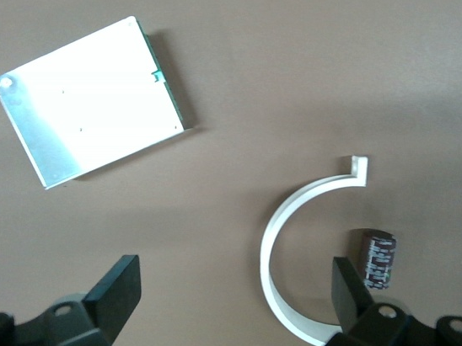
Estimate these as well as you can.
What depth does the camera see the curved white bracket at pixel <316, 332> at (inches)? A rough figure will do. 12 in
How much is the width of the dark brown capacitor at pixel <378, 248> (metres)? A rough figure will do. 0.03 m
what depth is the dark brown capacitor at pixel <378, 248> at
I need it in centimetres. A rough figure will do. 28 cm
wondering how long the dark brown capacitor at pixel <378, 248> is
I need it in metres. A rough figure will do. 0.05 m
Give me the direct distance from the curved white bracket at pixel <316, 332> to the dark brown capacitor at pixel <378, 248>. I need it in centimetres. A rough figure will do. 10 cm
